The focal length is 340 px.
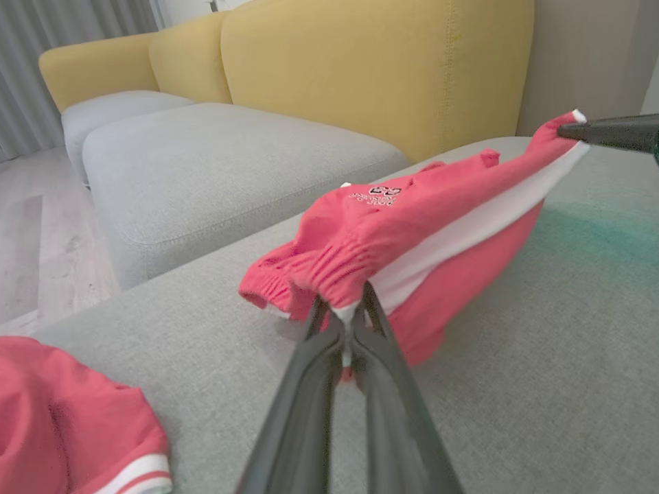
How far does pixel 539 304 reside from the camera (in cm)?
21.4

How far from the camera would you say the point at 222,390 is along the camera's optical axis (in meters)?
0.191

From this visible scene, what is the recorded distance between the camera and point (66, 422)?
0.540ft

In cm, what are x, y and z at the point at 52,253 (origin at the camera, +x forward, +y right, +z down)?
(120.1, -97.8, 2.3)

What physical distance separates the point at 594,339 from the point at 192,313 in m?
0.272

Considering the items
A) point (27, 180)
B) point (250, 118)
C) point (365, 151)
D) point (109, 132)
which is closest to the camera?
point (365, 151)

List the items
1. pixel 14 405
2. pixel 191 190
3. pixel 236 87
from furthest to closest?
pixel 236 87 → pixel 191 190 → pixel 14 405

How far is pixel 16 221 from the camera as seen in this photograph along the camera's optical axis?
59.11 inches

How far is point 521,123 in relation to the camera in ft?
2.670

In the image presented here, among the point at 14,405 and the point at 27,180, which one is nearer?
the point at 14,405

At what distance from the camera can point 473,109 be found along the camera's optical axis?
26.61 inches

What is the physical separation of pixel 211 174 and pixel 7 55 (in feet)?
10.119

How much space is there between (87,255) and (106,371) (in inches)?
45.29

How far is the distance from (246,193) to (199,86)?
4.544 feet

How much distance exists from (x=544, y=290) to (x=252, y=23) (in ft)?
4.059

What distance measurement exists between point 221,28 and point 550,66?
47.13 inches

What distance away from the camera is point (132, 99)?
5.837ft

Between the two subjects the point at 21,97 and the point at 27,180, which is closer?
the point at 27,180

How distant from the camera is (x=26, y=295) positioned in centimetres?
99.6

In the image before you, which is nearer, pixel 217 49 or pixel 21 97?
pixel 217 49

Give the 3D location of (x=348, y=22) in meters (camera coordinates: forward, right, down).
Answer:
(0.754, 0.043, -0.498)

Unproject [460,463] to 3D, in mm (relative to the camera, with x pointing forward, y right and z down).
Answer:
(142, 59, 98)

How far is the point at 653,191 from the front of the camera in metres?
0.334
